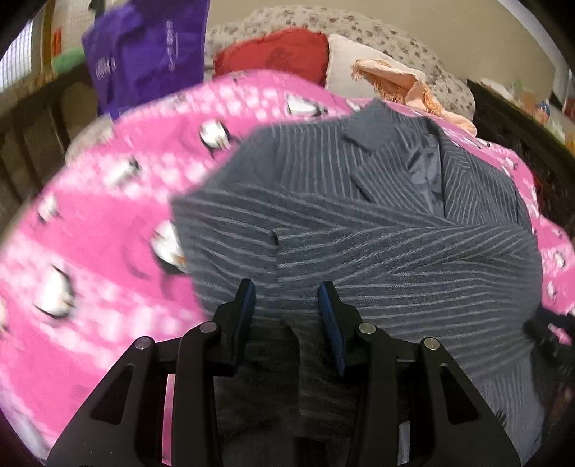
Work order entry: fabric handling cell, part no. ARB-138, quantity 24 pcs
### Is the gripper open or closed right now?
Open, fingers apart

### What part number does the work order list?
The work order lists part number ARB-138.

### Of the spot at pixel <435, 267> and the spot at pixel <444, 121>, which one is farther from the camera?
the spot at pixel <444, 121>

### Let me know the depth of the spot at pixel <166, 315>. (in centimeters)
11.7 centimetres

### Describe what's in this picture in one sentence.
A dark, wrinkled piece of clothing or cloth lies on a pink surface with a white pattern, with purple, red, white and orange fabric items behind it and black gripper fingers in the foreground.

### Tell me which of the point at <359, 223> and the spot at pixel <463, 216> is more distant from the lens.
the spot at pixel <463, 216>

